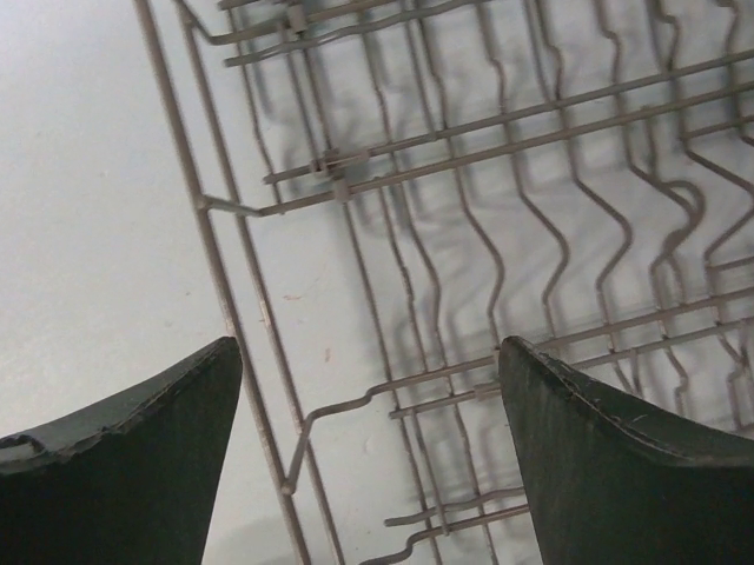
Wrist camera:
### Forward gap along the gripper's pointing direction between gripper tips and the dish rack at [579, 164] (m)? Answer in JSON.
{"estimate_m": 0.127}

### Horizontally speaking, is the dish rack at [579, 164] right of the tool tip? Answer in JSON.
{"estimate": true}

